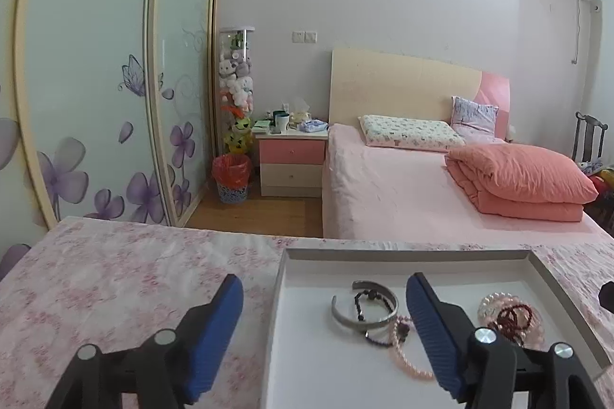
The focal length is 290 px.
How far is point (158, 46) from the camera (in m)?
1.105
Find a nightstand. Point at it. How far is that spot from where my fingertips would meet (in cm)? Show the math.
Where the fingertips would meet: at (325, 282), depth ~ 13.1 cm
Nightstand: at (293, 154), depth ~ 187.0 cm
Ahead = object depth - fingertip depth = 187.0 - 13.1 = 173.9 cm
Right of the fingertips ~ -20.8 cm
Down from the fingertips ~ -37.2 cm
Distance = sqrt(ahead**2 + right**2 + down**2) = sqrt(173.9**2 + (-20.8)**2 + (-37.2)**2) = 179.0 cm
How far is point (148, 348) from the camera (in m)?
0.061
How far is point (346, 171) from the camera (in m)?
1.378
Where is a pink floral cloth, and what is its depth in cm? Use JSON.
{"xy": [103, 283], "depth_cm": 26.6}
